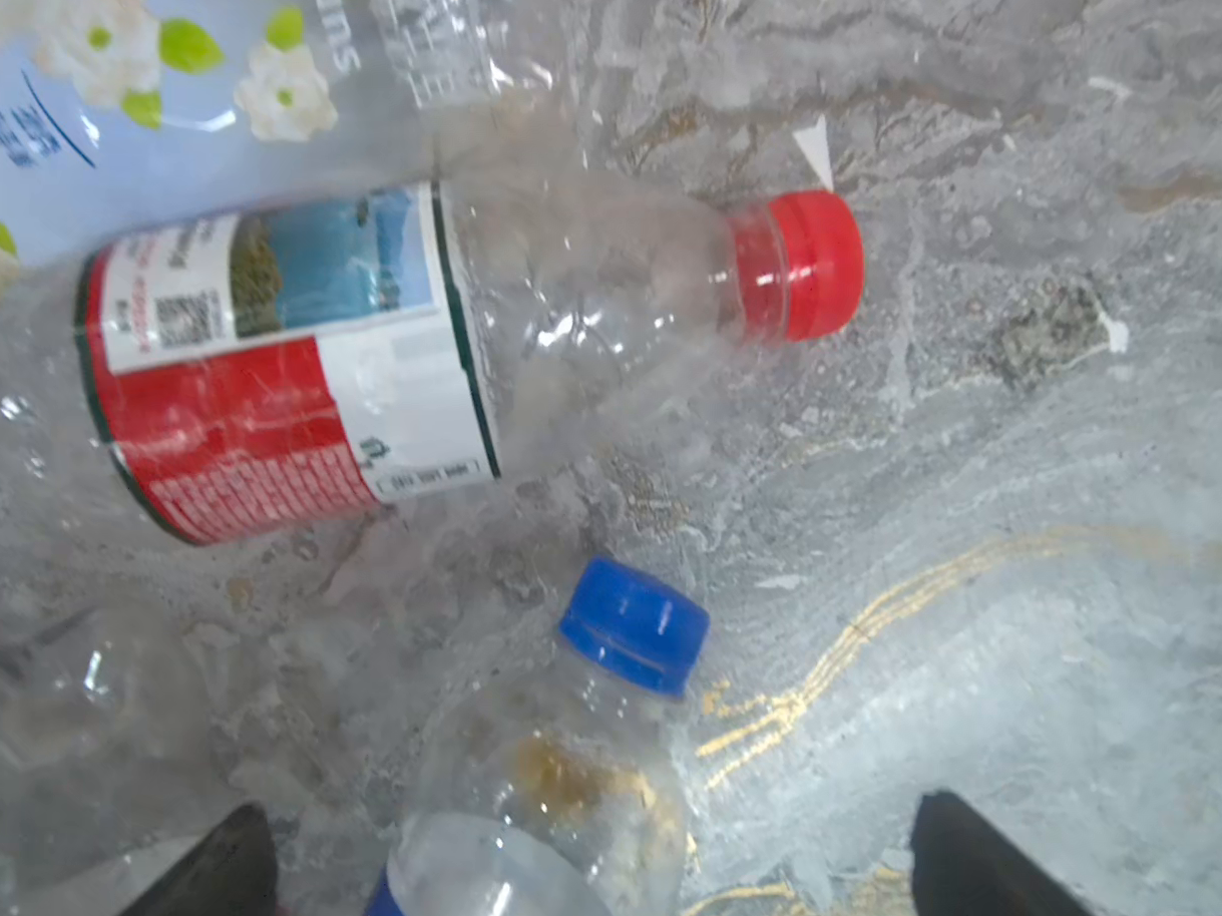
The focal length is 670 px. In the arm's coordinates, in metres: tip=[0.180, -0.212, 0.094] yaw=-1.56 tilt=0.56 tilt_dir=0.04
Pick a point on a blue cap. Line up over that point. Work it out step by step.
Blue cap: pixel (636, 627)
Where the gripper would land: (592, 689)
Offset right in the picture ≈ 0.009 m
Offset up in the picture ≈ 0.021 m
Picture right, in the arm's axes = (cos(yaw), sin(yaw)) = (cos(-1.56), sin(-1.56)) = (0.011, -1.000)
Picture up, in the arm's axes = (-sin(yaw), cos(yaw)) = (1.000, 0.011)
Move = offset right × picture right + offset up × picture up = 0.009 × (0.011, -1.000) + 0.021 × (1.000, 0.011) = (0.021, -0.009) m
New position = tip + move = (0.180, -0.212) + (0.021, -0.009) = (0.201, -0.221) m
Length of the move = √(0.021² + (-0.009)²) = 0.023 m
Lined up before moving (within 0.02 m)? 0.023 ≥ 0.02, so no
